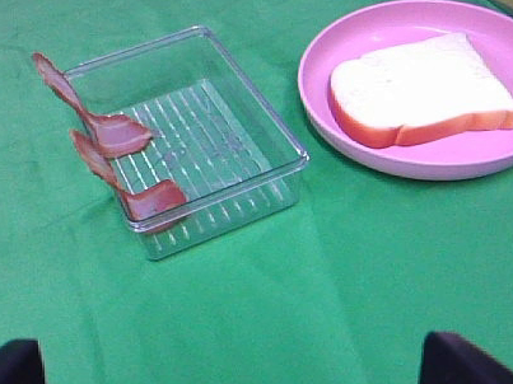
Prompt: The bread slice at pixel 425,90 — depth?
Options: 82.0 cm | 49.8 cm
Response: 49.8 cm

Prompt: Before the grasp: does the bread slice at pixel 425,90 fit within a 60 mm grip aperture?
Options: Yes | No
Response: No

